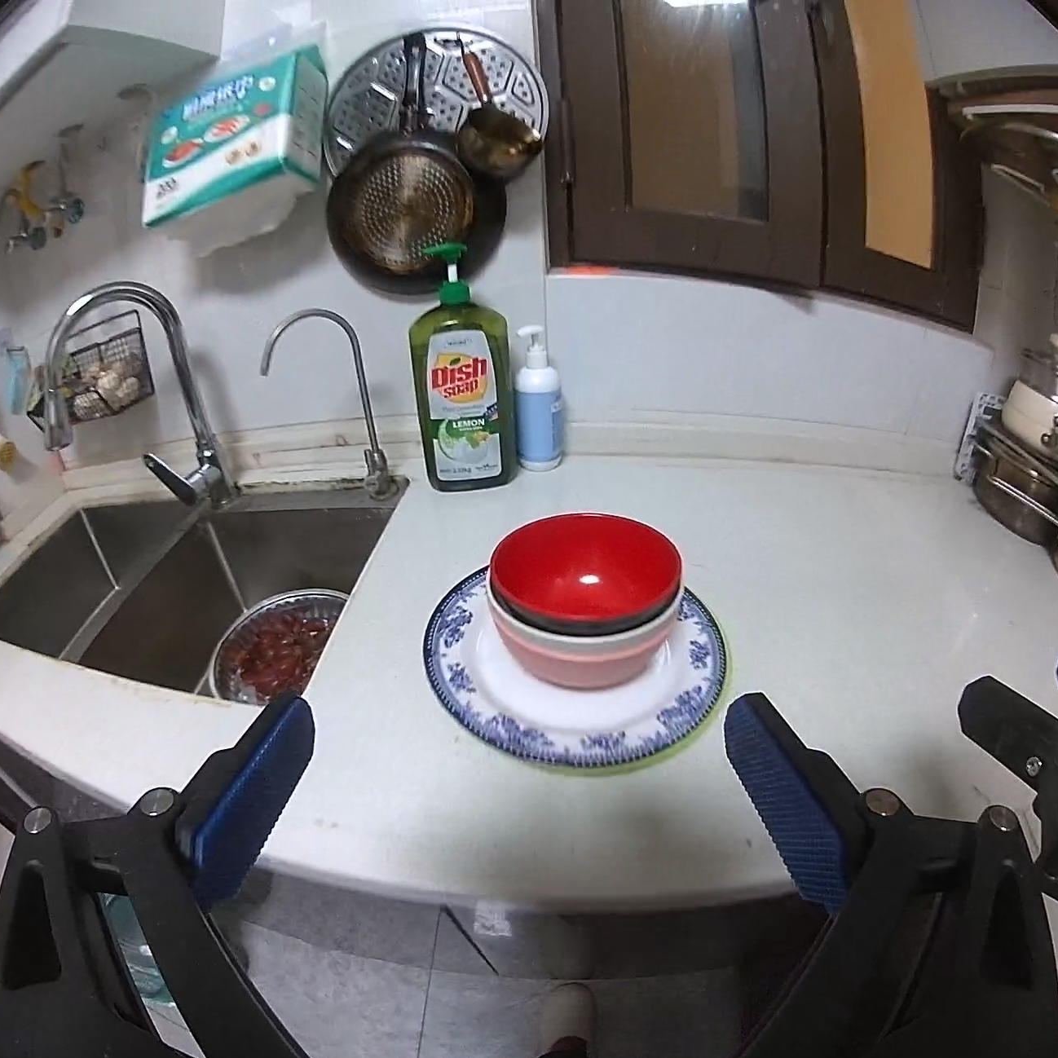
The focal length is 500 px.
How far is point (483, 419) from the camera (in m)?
0.560
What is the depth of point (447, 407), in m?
0.546
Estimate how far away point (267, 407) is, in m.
0.686
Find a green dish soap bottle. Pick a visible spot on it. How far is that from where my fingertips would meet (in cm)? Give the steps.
Where the fingertips would meet: at (518, 684), depth ≈ 13.1 cm
Green dish soap bottle: at (459, 340), depth ≈ 50.3 cm
Forward = object depth − fingertip depth = 50.3 − 13.1 = 37.2 cm
Right of the fingertips ≈ -6.4 cm
Down from the fingertips ≈ -26.4 cm
Total distance = √(forward² + right² + down²) = √(37.2² + (-6.4)² + (-26.4)²) = 46.1 cm
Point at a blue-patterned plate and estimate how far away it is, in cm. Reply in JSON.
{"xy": [531, 719], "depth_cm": 31.2}
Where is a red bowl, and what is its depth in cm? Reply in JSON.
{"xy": [581, 575], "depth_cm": 37.5}
